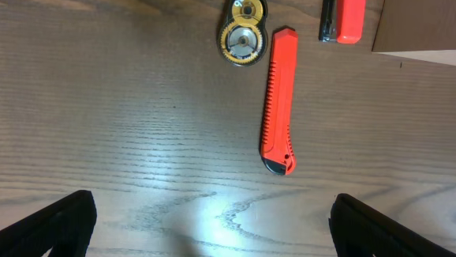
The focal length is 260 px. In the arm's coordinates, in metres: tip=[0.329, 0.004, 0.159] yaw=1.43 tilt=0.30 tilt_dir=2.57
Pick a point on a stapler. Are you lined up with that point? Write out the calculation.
Stapler: at (344, 5)
Spot straight below the gripper: (189, 116)
Error right in the picture ≈ 0.130 m
Error up in the picture ≈ 0.105 m
Picture right, in the arm's axes = (cos(yaw), sin(yaw)) = (cos(1.43), sin(1.43)) = (0.140, 0.990)
Picture up, in the arm's axes = (-sin(yaw), cos(yaw)) = (-0.990, 0.140)
Move = error right × picture right + error up × picture up = 0.130 × (0.140, 0.990) + 0.105 × (-0.990, 0.140) = (-0.086, 0.143) m
Target = tip + move = (0.329, 0.004) + (-0.086, 0.143) = (0.243, 0.147) m
Distance to move = √((-0.086)² + 0.143²) = 0.167 m
Lined up (within 0.02 m)? 0.167 ≥ 0.02, so no
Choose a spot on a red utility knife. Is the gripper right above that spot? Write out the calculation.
Red utility knife: at (277, 153)
Spot straight below the gripper: (189, 116)
Error right in the picture ≈ 0.090 m
Error up in the picture ≈ -0.036 m
Picture right, in the arm's axes = (cos(yaw), sin(yaw)) = (cos(1.43), sin(1.43)) = (0.140, 0.990)
Picture up, in the arm's axes = (-sin(yaw), cos(yaw)) = (-0.990, 0.140)
Move = error right × picture right + error up × picture up = 0.090 × (0.140, 0.990) + (-0.036) × (-0.990, 0.140) = (0.048, 0.084) m
Target = tip + move = (0.329, 0.004) + (0.048, 0.084) = (0.377, 0.088) m
Distance to move = √(0.048² + 0.084²) = 0.097 m
Lined up (within 0.02 m)? 0.097 ≥ 0.02, so no
